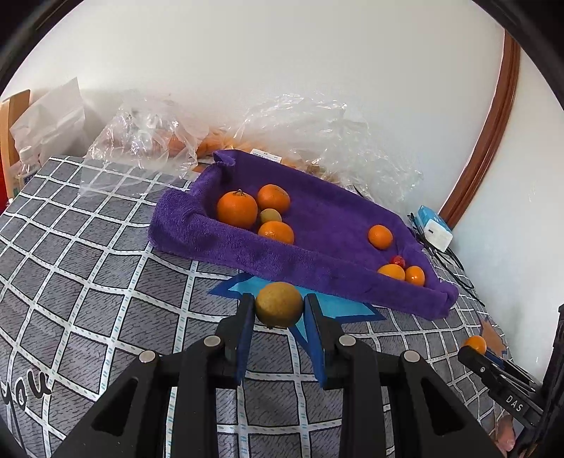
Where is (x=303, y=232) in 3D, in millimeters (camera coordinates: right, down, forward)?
(30, -15, 263)

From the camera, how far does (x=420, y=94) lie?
1.192ft

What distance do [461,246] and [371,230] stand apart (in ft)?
1.70

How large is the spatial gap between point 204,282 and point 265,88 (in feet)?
1.34

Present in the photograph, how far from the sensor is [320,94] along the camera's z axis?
0.38 meters

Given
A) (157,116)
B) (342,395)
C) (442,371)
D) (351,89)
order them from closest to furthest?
(342,395), (442,371), (157,116), (351,89)

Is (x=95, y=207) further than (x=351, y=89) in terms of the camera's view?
No

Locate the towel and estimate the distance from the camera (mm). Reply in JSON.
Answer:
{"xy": [317, 226], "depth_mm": 288}

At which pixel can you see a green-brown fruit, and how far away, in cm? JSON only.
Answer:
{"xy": [279, 305], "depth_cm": 10.9}

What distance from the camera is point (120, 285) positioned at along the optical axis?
127 mm

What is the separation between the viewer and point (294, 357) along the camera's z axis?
142 mm

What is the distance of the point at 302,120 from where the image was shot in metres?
0.38

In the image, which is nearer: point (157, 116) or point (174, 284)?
point (174, 284)

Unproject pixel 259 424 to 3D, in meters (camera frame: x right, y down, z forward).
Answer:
(-0.012, 0.106, 0.096)

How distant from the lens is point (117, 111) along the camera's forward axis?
0.23 m

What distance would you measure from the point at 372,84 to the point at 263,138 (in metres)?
0.30

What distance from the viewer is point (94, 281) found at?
0.392 feet

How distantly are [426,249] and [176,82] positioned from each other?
0.67 metres

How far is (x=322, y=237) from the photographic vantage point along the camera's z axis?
272 mm
